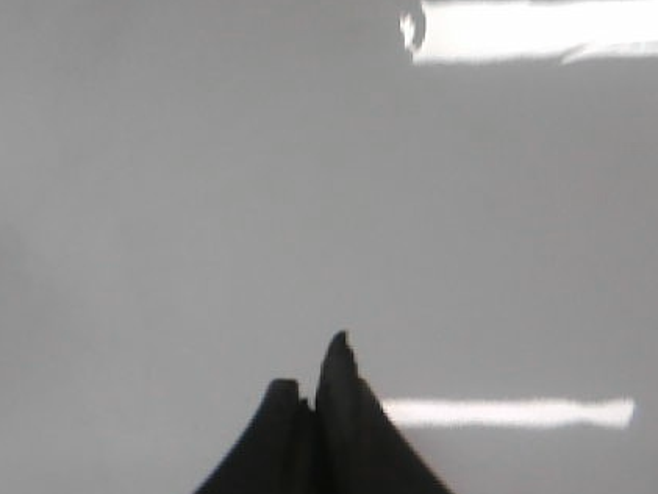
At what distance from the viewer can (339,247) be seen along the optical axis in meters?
0.468

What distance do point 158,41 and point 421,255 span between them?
217 millimetres

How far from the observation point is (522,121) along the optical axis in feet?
1.601

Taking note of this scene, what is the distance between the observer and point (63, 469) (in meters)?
0.435

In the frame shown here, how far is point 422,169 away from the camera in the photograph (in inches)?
18.93

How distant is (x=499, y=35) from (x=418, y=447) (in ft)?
0.867

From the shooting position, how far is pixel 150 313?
457mm

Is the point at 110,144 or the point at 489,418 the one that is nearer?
the point at 489,418

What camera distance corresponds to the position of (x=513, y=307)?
18.11 inches

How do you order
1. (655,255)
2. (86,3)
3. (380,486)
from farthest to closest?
(86,3) > (655,255) > (380,486)

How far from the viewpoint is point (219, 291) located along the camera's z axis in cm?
46.0

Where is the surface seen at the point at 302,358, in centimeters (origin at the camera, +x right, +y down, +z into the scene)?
(-1.6, 6.6, 45.1)

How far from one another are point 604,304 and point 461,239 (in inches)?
3.60

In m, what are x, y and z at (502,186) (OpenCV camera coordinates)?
(0.107, -0.037, 0.478)

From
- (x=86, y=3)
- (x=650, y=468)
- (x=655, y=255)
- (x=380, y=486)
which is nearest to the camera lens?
(x=380, y=486)

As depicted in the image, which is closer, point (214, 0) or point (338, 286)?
point (338, 286)

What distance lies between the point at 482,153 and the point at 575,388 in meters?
0.152

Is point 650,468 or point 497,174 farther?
point 497,174

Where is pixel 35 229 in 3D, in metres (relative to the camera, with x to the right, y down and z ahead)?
(-0.179, -0.011, 0.469)

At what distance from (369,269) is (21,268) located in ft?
0.687

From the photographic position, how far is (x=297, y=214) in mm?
473

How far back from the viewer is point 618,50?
50.0cm

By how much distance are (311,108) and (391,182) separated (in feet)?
0.228
